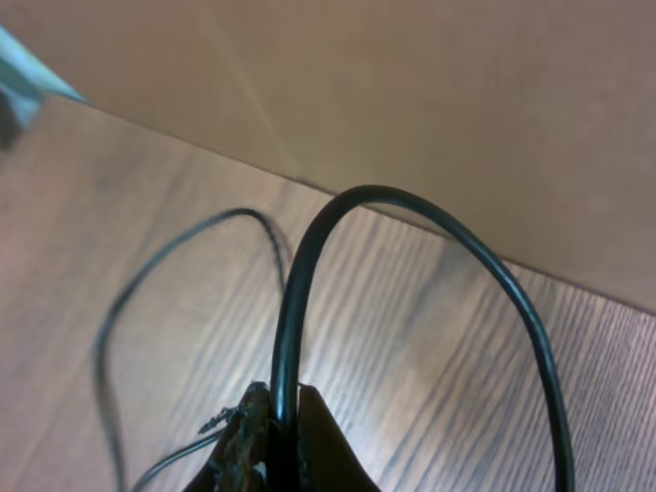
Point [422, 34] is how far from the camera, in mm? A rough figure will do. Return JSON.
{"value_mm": 140}
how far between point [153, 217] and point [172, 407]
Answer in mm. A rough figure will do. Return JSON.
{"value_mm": 143}
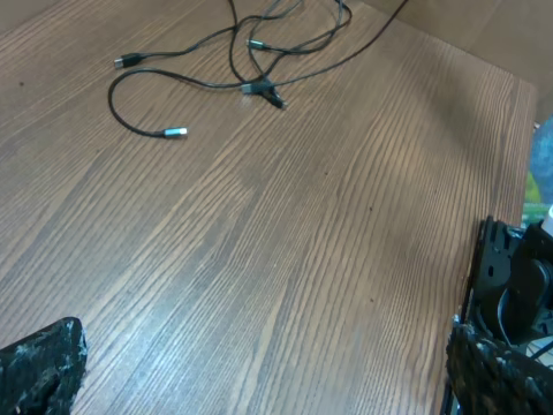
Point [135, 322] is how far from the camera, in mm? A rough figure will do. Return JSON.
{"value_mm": 381}
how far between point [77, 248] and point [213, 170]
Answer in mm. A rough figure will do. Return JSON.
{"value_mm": 187}
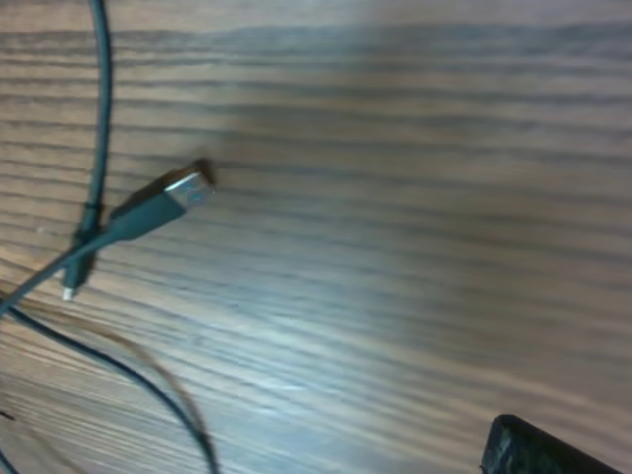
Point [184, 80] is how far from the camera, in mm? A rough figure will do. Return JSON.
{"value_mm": 168}
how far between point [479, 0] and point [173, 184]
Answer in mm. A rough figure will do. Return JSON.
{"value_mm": 107}
